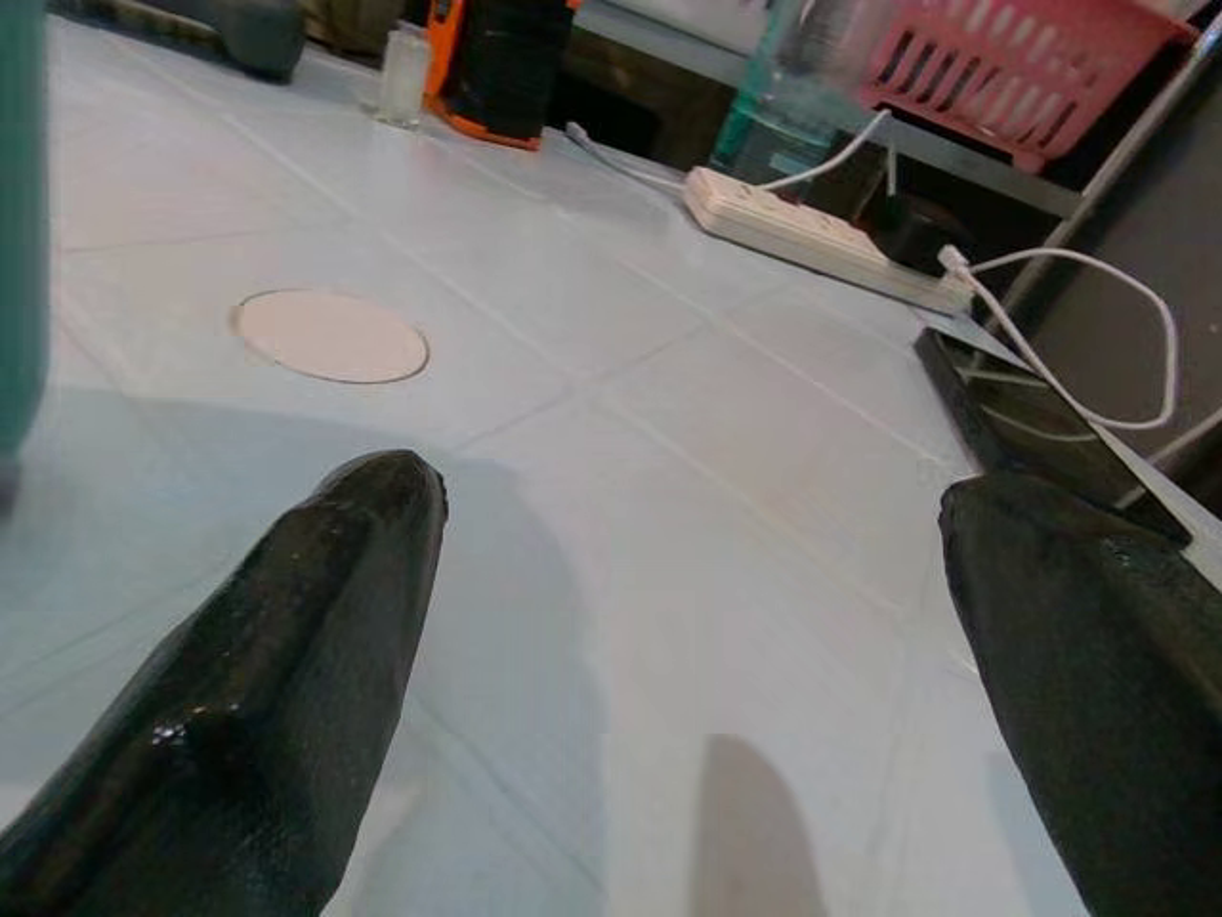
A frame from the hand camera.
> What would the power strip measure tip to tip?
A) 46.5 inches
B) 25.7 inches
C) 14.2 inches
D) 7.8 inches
D)
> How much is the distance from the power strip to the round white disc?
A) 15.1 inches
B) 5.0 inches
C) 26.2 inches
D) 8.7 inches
A)
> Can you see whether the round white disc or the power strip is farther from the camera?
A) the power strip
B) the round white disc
A)
